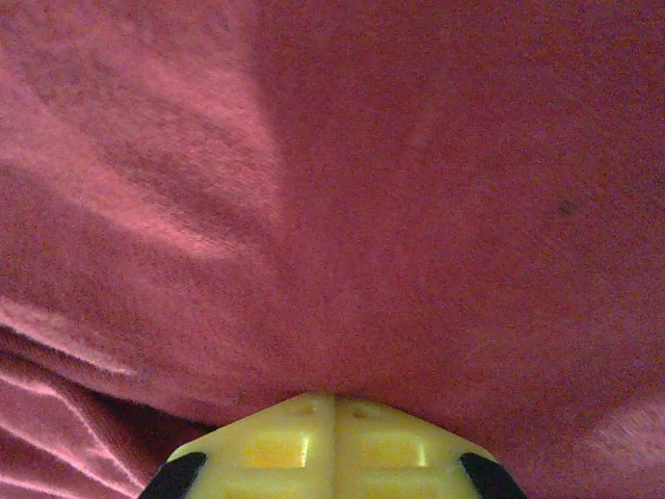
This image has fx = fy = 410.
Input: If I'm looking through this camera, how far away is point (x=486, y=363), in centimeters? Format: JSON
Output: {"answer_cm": 8.0}
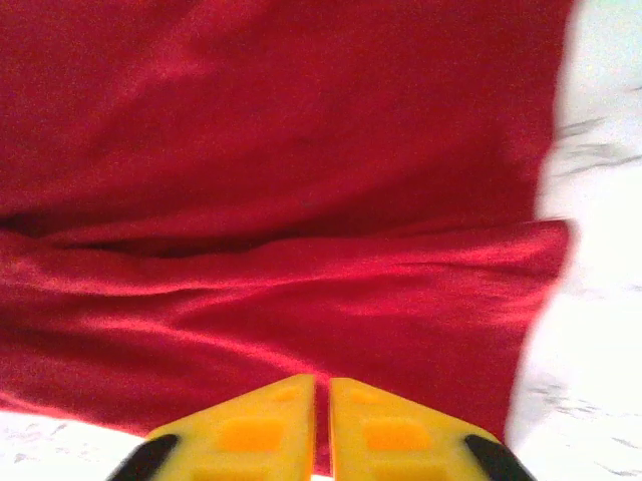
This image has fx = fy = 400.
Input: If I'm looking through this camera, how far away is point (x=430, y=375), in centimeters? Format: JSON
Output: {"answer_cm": 17.0}
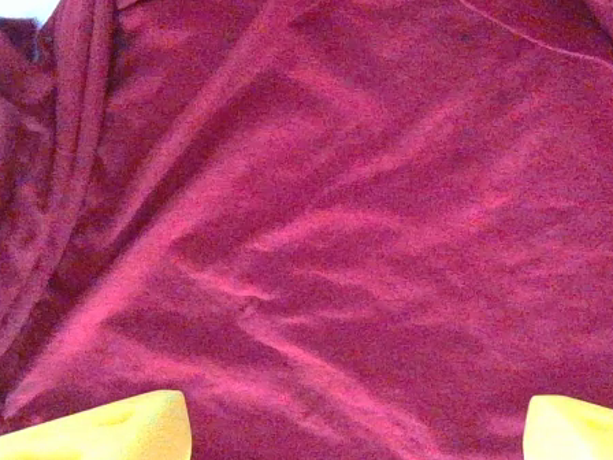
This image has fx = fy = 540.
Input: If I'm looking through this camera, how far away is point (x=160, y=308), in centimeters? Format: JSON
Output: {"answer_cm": 32.0}
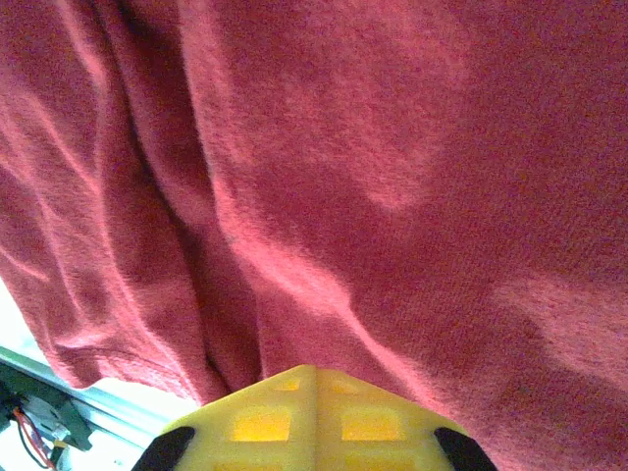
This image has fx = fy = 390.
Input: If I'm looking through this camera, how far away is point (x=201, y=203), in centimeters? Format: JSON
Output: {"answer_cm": 11.3}
